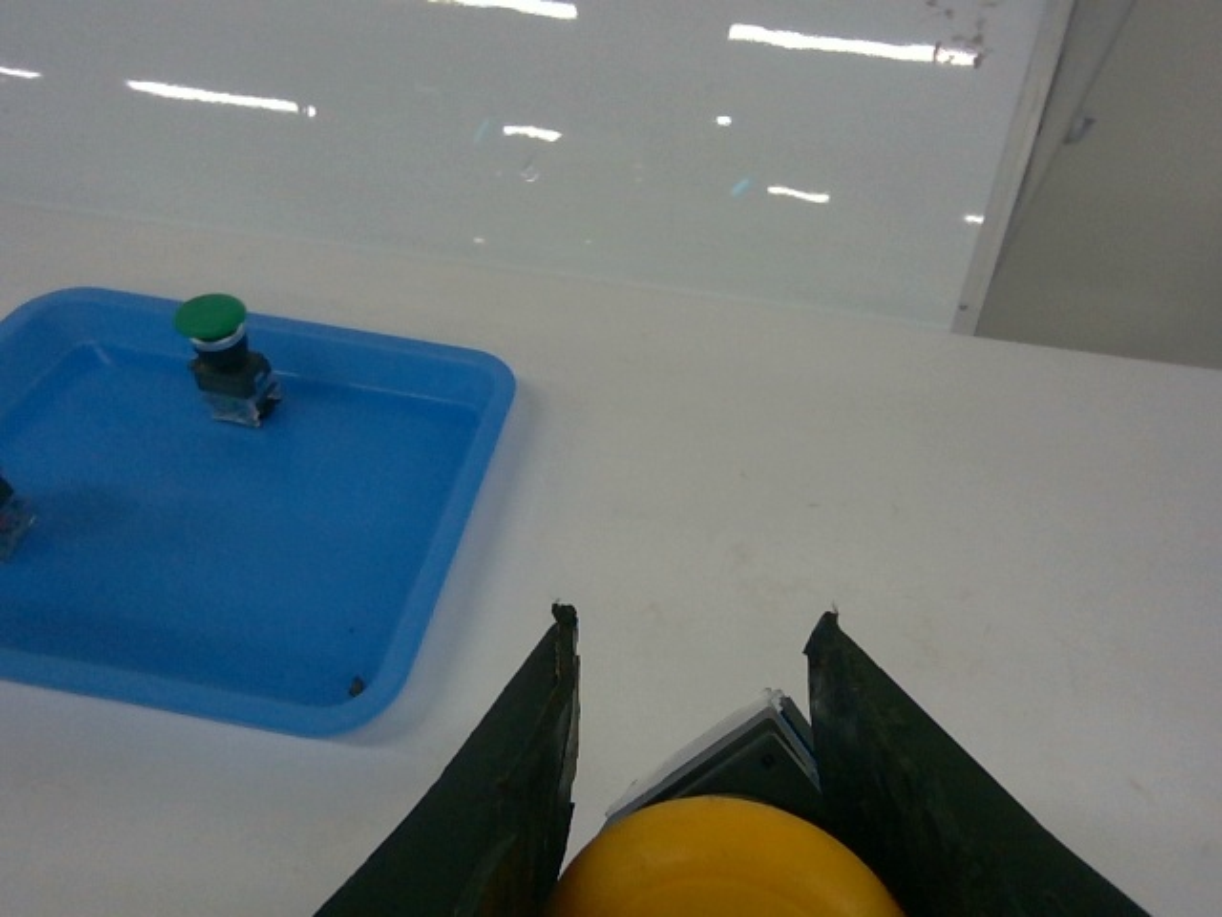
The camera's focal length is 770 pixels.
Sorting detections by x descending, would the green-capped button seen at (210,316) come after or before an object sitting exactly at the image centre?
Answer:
after
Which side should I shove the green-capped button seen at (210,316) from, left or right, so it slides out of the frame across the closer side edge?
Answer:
right
